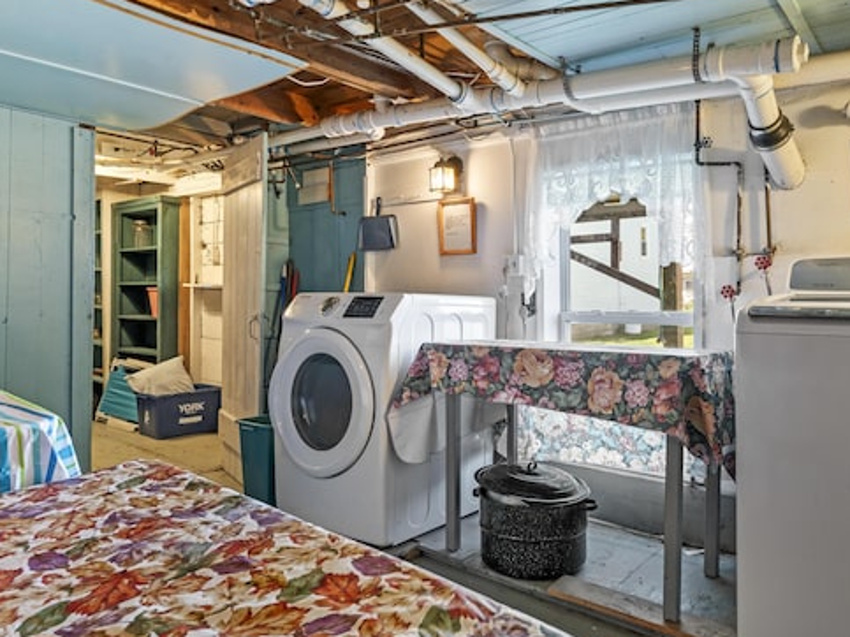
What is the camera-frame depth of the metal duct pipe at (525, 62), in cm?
268.4
